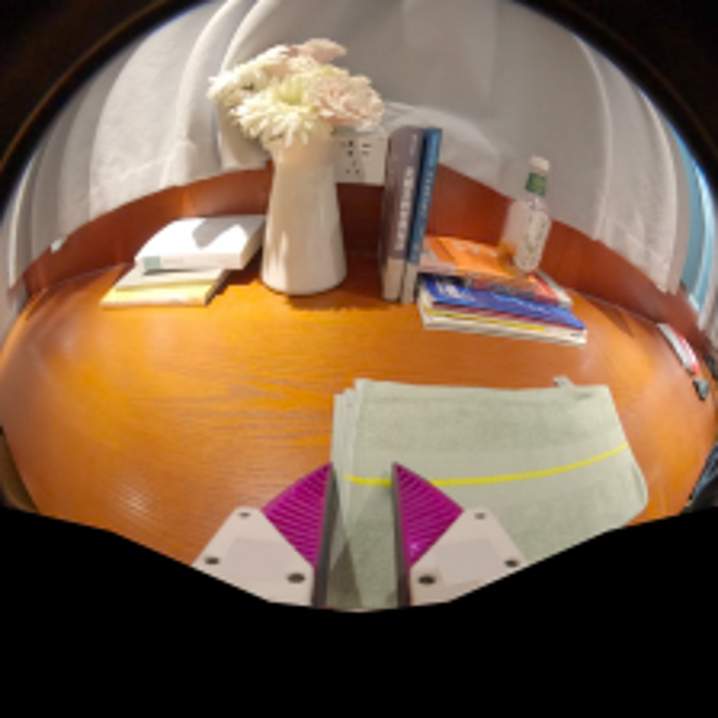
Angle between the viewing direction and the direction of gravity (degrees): 46
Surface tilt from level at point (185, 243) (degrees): 9
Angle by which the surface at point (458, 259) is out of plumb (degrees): 89
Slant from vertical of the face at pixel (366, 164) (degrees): 2
